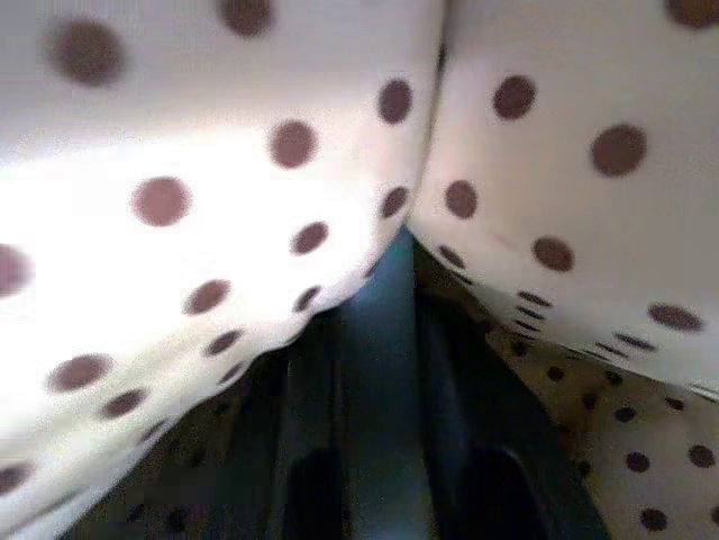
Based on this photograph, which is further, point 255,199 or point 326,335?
point 326,335

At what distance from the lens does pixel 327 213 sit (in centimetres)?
5.8

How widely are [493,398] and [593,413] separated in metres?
0.044

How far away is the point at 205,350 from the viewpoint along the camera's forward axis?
63 millimetres

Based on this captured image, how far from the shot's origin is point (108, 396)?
59 millimetres

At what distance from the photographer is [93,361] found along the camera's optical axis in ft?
0.178

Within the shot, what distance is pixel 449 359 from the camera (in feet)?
0.214

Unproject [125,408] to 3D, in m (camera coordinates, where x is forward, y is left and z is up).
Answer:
(0.062, 0.032, -0.020)

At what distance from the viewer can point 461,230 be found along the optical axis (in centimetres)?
6.6

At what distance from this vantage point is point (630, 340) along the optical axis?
0.206ft

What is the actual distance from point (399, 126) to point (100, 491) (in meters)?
0.076

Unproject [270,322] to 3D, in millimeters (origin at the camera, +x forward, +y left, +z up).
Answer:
(65, 12, -8)

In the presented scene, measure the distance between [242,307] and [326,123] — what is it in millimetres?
27

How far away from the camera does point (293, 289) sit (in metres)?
0.063

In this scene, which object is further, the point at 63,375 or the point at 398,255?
the point at 398,255

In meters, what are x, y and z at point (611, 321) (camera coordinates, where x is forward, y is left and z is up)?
(0.061, -0.036, -0.007)

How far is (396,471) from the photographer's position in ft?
0.244

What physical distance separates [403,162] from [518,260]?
21mm
